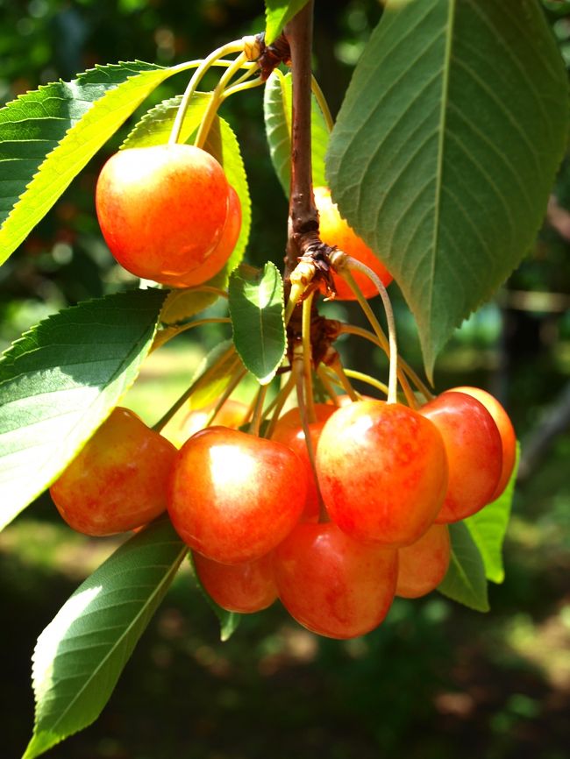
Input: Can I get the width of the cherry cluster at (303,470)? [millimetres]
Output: approx. 87 millimetres
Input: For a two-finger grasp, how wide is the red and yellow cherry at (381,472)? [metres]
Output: approx. 0.024 metres
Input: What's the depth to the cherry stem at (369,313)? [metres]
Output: approx. 0.226 metres
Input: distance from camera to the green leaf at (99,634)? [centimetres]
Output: approx. 22.2 centimetres
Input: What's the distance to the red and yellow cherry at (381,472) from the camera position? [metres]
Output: approx. 0.204 metres
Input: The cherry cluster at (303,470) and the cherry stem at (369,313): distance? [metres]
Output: approx. 0.031 metres
